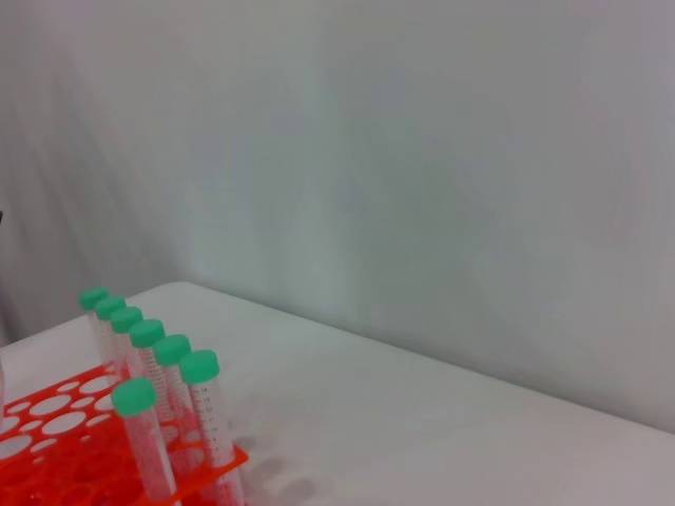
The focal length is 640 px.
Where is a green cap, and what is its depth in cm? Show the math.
Position in the image: (134, 395)
Opposite edges: (128, 380), (138, 412)
Span in pixels = √((138 − 128)² + (412 − 380)²) = 34 px
Actual span ≈ 1.8 cm
Distance = focal length × actual span ÷ span in pixels = 640 × 1.8 ÷ 34 = 33.9 cm
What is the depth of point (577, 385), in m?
0.477
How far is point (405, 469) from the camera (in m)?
0.428
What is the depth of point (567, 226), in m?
0.438
